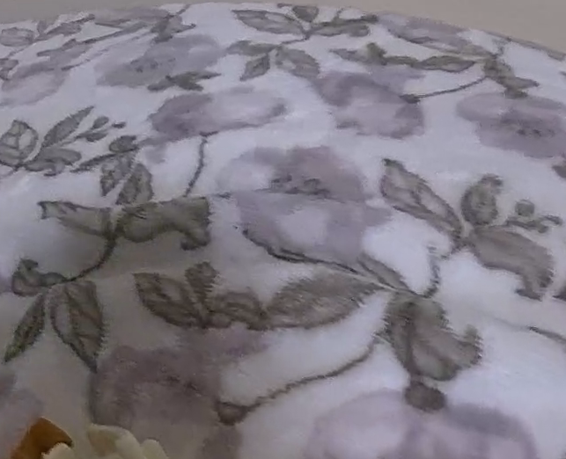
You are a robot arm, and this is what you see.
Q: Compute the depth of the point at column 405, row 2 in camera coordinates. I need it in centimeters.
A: It's 34.8 centimeters away.
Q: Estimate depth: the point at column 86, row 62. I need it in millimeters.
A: I'd estimate 333 millimeters.
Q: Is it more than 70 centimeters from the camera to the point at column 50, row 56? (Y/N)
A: N.
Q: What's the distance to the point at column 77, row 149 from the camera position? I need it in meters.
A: It's roughly 0.262 meters from the lens.
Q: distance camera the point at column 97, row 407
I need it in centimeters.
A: I'd say 15.9 centimeters.
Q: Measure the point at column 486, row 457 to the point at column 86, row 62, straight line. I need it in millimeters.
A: That's roughly 320 millimeters.
